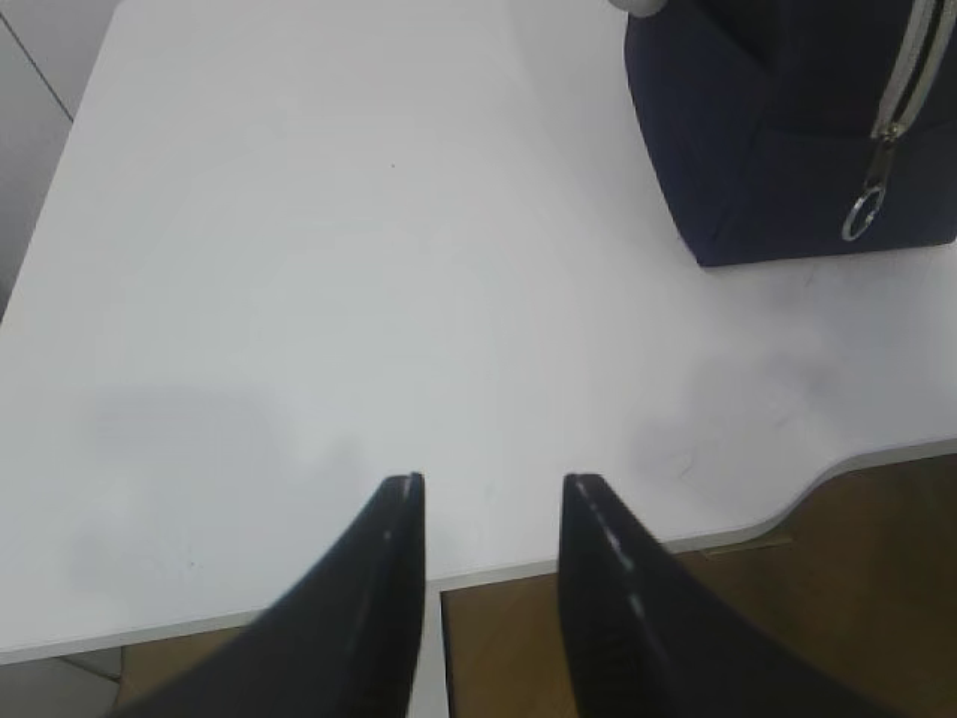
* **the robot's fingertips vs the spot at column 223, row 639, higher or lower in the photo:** Higher.
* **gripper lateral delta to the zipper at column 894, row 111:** Right by 0.169 m.
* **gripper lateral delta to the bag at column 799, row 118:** Right by 0.132 m.
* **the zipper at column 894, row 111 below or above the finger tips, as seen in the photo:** Above.
